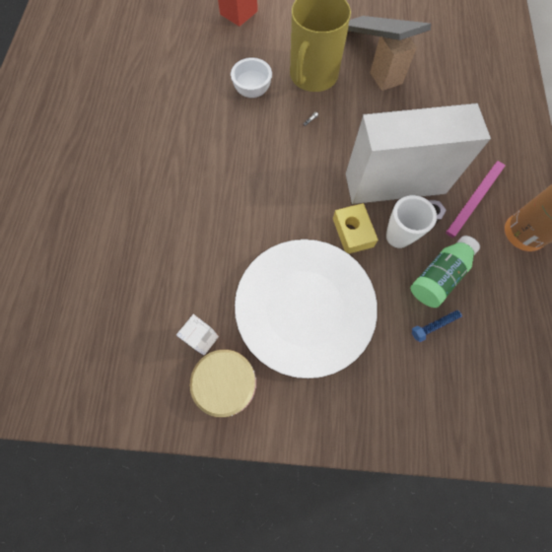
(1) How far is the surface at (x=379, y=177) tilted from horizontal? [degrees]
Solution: 90
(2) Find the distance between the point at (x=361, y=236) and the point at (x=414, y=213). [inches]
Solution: 3.3
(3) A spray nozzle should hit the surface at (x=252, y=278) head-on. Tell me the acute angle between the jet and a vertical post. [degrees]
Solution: 28
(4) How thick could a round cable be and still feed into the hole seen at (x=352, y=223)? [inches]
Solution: 0.9
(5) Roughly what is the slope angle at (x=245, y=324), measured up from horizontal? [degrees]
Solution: 28
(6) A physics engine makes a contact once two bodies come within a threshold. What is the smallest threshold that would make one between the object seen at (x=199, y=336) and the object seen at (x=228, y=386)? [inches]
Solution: 0.3
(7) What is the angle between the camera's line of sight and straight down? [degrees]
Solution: 19
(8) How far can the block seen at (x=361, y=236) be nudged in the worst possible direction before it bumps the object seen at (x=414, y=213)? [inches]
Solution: 0.8
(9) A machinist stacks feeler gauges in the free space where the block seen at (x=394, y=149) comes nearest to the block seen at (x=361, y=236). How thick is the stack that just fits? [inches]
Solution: 0.6
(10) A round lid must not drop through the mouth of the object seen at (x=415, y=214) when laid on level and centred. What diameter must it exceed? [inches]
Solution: 2.0
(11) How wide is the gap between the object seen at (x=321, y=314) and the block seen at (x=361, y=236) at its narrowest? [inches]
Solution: 0.3
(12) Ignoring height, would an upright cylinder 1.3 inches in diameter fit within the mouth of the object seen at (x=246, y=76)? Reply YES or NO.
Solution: YES
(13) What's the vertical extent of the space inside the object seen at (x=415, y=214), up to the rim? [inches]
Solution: 2.8
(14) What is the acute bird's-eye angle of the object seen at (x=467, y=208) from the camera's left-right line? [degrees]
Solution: 51
